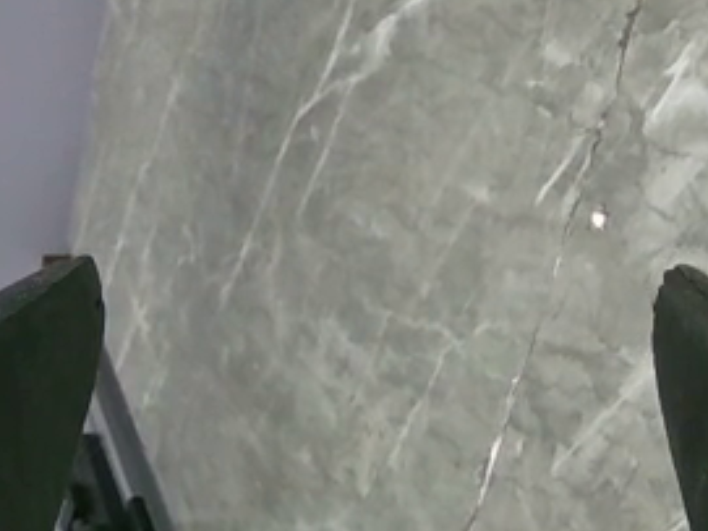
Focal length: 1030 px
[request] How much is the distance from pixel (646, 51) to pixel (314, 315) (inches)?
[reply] 7.0 in.
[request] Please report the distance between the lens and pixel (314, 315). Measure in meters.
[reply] 0.363 m.
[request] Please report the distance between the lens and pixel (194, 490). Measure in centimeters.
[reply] 47.2 cm.
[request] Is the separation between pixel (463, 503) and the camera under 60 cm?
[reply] Yes.
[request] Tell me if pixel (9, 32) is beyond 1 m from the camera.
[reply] No.
